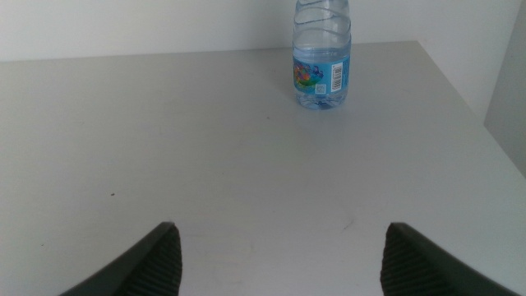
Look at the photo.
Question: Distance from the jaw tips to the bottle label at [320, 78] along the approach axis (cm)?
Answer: around 33.1 cm

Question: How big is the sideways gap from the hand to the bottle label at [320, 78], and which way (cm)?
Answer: 5.9 cm right

